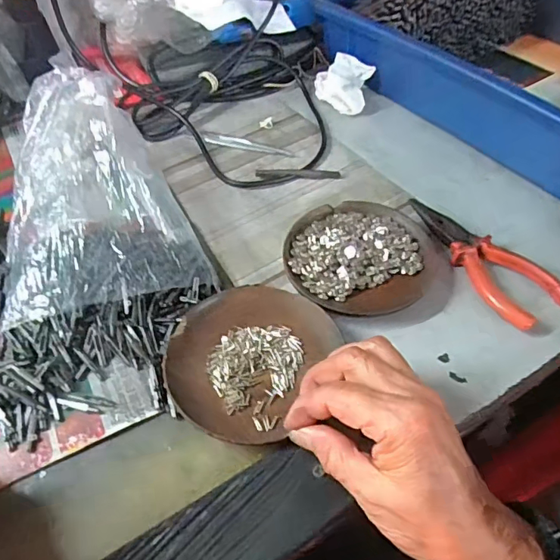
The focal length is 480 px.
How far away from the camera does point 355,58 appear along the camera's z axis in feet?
1.735

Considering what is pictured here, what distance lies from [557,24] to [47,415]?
2.310 feet

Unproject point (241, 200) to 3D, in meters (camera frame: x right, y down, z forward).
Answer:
(-0.036, -0.072, 0.437)

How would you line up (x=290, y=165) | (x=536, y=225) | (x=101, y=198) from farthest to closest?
(x=290, y=165), (x=536, y=225), (x=101, y=198)

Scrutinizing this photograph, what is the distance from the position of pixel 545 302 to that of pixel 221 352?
23.9 centimetres

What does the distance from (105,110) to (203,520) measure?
313mm

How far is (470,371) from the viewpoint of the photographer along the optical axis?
321 mm

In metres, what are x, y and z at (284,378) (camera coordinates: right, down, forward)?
(0.003, 0.064, 0.310)

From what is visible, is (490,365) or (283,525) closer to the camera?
(283,525)

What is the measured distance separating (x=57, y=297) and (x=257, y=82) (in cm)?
35.9

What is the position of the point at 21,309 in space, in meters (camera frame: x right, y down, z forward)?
(-0.181, 0.021, 0.336)

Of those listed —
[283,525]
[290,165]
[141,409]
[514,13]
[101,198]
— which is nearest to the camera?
[283,525]

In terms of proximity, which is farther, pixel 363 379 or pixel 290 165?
pixel 290 165

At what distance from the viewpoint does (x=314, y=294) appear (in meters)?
0.351

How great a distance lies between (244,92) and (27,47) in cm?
24.9

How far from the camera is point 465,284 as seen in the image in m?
0.363

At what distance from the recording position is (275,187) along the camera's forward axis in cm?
44.9

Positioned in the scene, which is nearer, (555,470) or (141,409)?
(141,409)

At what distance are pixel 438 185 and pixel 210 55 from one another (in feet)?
0.981

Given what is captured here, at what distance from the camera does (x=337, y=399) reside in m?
0.246

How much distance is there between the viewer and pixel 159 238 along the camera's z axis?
363 millimetres

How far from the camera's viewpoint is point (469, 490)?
224 millimetres

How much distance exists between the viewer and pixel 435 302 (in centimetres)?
35.5
